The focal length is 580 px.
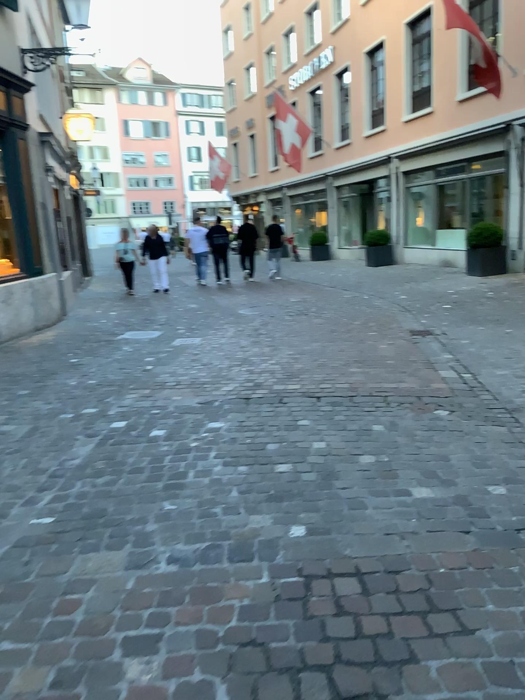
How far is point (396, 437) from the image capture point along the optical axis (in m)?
3.37

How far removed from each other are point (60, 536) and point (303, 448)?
1375 millimetres

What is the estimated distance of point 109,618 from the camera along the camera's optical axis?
1919mm

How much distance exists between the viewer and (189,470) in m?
3.06

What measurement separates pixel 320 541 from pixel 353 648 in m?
0.61

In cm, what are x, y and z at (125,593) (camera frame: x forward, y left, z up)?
(205, 48, -89)

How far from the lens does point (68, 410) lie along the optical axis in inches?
167

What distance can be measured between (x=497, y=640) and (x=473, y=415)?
210cm

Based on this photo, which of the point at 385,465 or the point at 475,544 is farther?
the point at 385,465

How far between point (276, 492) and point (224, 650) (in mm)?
1059

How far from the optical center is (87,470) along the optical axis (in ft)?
10.3

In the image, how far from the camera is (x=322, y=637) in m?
1.77

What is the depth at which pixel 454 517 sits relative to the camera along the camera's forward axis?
2459 mm

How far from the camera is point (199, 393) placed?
4.46 meters

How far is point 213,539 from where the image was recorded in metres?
2.38

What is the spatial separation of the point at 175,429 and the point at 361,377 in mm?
1704

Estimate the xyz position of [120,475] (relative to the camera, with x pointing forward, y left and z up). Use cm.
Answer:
(305, 74, -70)

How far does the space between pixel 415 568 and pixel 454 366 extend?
10.0 feet

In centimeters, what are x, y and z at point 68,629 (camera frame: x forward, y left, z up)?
(188, 63, -93)
